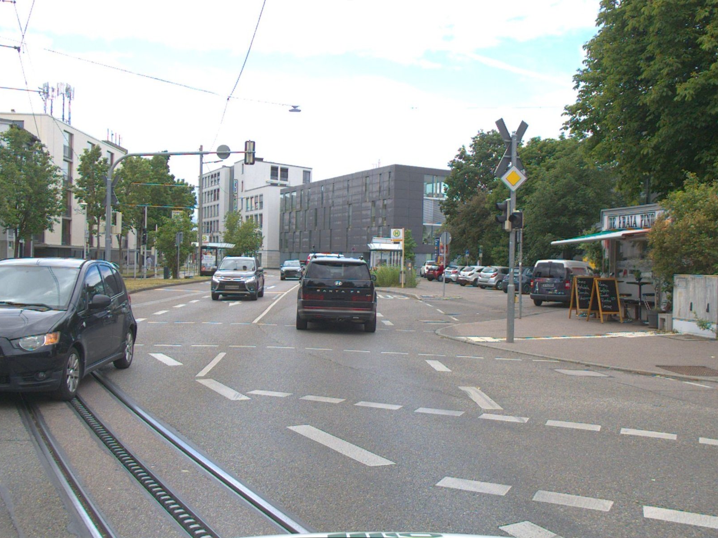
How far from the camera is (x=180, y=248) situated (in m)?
50.8

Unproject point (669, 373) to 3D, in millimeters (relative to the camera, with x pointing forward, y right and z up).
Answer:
(12223, 5193, -1672)

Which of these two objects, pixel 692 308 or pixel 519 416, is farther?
pixel 692 308

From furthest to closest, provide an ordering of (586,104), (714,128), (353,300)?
(586,104) > (714,128) > (353,300)

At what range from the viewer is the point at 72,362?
799cm

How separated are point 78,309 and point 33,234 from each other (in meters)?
48.5

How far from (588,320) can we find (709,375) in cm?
895

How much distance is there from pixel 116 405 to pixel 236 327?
9.66 meters

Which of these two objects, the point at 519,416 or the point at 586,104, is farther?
the point at 586,104

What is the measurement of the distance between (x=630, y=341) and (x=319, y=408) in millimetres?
10440

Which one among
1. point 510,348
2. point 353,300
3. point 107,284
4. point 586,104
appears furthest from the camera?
point 586,104

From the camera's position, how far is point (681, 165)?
84.0 feet

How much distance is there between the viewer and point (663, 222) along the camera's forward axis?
1794 cm

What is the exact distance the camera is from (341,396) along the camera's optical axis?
342 inches

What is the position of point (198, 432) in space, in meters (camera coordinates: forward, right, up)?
(6.63, -1.47, -1.43)

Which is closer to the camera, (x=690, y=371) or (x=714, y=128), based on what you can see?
(x=690, y=371)

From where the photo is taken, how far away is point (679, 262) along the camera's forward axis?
18127 mm

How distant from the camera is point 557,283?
28503mm

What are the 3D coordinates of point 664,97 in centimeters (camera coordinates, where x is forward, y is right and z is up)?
(2263, 948, 507)

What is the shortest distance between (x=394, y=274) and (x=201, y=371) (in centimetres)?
3636

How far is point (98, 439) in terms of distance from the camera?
638 centimetres

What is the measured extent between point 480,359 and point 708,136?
57.3 feet

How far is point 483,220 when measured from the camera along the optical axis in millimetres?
59663
